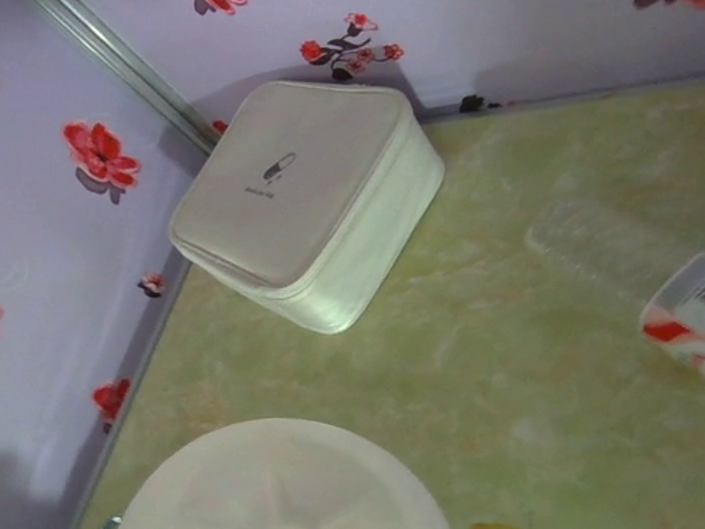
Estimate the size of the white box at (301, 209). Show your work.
Actual size: about 23.3 cm
Endpoints: (247, 296), (377, 88)
Apparent size = sqrt((377 - 247)^2 + (296 - 88)^2) = 245 px
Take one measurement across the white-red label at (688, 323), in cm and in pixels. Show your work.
Actual size: about 6.2 cm
Endpoints: (688, 263), (688, 363)
Apparent size = 363 - 263 = 100 px
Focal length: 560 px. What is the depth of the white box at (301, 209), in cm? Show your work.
Depth = focal length * actual size / apparent size = 560 * 23.3 / 245 = 53.3 cm
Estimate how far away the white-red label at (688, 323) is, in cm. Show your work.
Depth = focal length * actual size / apparent size = 560 * 6.2 / 100 = 34.7 cm
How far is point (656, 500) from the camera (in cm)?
35.4
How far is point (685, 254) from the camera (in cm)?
34.6
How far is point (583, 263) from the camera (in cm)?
38.9
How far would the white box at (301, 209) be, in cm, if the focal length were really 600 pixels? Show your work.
Depth = focal length * actual size / apparent size = 600 * 23.3 / 245 = 57.1 cm
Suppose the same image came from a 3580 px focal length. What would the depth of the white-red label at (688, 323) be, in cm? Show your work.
Depth = focal length * actual size / apparent size = 3580 * 6.2 / 100 = 222.0 cm
